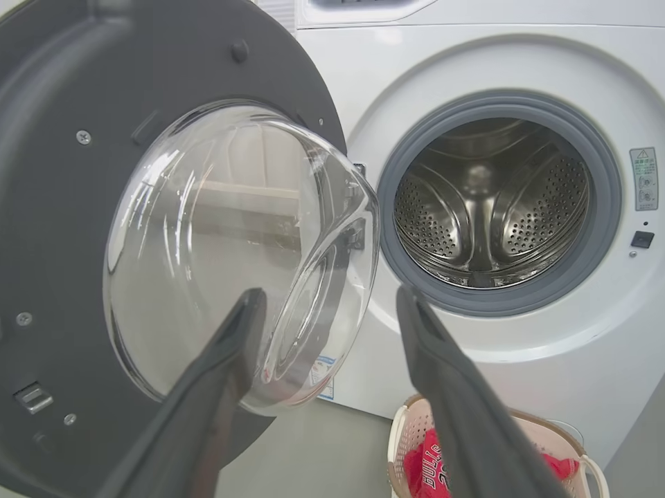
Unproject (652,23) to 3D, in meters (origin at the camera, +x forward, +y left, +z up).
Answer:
(0.379, -0.368, 0.262)

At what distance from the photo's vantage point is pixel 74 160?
7.61 inches

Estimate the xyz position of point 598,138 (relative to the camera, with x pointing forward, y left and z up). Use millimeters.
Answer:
(445, -353, 147)

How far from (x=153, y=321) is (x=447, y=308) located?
0.492m

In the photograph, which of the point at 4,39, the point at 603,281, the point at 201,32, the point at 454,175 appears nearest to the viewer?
the point at 4,39

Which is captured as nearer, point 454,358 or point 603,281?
point 454,358

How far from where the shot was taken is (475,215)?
2.921 ft

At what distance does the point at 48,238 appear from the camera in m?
0.186

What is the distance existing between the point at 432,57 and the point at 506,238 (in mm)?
567

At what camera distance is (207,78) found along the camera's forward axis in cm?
26.5

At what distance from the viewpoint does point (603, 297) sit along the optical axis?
1.672 feet

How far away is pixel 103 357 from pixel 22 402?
49mm

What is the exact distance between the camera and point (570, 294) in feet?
1.727

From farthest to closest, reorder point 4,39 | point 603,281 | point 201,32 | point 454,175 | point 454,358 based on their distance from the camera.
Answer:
point 454,175 → point 603,281 → point 201,32 → point 4,39 → point 454,358

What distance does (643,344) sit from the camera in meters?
0.493

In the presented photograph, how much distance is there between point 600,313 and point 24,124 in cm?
69.7

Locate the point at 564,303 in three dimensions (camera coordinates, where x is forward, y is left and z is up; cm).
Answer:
(53.3, -37.2, -8.8)

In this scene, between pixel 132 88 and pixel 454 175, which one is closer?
pixel 132 88

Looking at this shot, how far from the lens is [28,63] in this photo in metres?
0.180

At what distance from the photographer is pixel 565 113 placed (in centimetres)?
44.6

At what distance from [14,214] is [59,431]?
0.138 metres

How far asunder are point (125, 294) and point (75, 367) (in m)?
0.054
